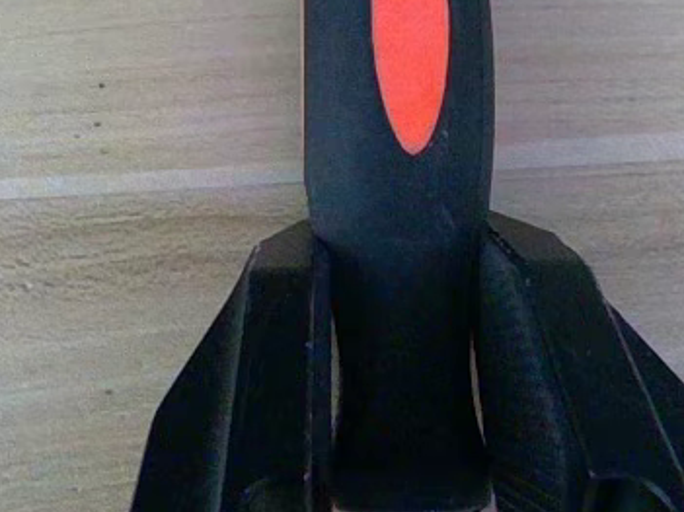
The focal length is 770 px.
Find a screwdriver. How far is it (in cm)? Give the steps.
Position in the image: (398, 150)
Endpoints: (313, 226), (484, 225)
Span in the image = sqrt((484 - 313)^2 + (226 - 225)^2) = 171 px
True span ≈ 2.0 cm
Depth = focal length * true span / span in the image = 770 * 2.0 / 171 = 9.0 cm
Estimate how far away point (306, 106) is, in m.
0.095
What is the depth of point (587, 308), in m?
0.073
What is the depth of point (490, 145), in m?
0.092
